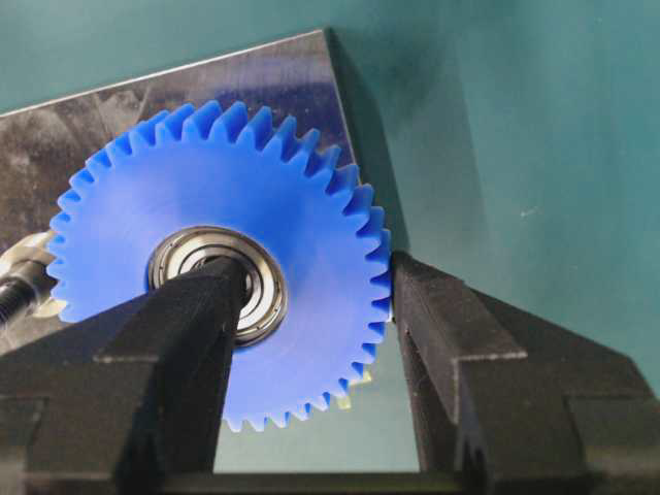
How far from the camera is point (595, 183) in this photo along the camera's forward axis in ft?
0.774

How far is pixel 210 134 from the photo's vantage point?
5.42 inches

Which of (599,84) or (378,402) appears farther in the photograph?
(378,402)

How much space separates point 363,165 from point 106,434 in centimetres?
17.5

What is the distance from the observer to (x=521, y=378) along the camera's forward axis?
84mm

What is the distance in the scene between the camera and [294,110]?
0.704 ft

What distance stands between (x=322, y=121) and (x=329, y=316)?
84 mm

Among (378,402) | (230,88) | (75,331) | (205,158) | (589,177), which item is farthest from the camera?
(378,402)

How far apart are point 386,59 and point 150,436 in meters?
0.170

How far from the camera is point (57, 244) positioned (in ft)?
0.513

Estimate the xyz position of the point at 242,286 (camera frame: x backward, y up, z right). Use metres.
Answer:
(-0.148, -0.006, -0.018)

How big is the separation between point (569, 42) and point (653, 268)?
0.089 metres

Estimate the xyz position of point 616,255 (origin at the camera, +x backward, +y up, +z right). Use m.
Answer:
(-0.245, 0.001, 0.106)

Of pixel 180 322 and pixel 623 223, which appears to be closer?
pixel 180 322

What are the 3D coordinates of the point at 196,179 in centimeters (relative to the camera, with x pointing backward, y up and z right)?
(-14.1, 1.6, -2.7)

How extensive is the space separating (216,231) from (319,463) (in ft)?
0.566

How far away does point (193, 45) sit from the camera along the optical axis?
23.0cm

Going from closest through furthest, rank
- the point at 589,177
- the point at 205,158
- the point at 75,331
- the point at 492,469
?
the point at 492,469 → the point at 75,331 → the point at 205,158 → the point at 589,177

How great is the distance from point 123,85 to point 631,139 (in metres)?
0.171

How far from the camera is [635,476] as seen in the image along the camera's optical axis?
7.9 centimetres

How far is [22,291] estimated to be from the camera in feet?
0.653

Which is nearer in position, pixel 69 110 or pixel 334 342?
pixel 334 342

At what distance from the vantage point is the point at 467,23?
0.221 metres
